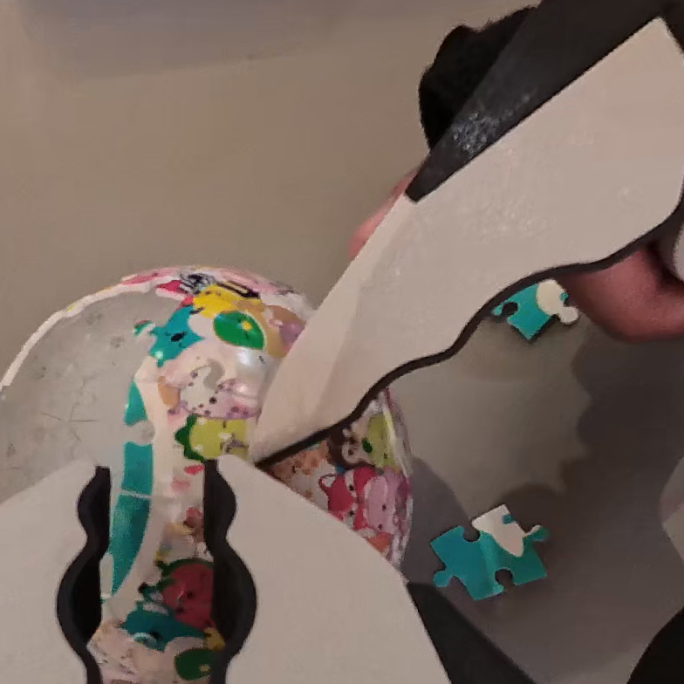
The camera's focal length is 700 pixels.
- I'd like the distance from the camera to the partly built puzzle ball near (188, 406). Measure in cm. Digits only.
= 14.9
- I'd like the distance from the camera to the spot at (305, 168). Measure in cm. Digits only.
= 33.8
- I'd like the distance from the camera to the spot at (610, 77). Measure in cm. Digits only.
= 13.4
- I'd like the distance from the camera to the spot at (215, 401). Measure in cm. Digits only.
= 15.1
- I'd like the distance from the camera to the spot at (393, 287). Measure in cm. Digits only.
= 13.5
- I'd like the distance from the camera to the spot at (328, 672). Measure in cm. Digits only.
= 7.6
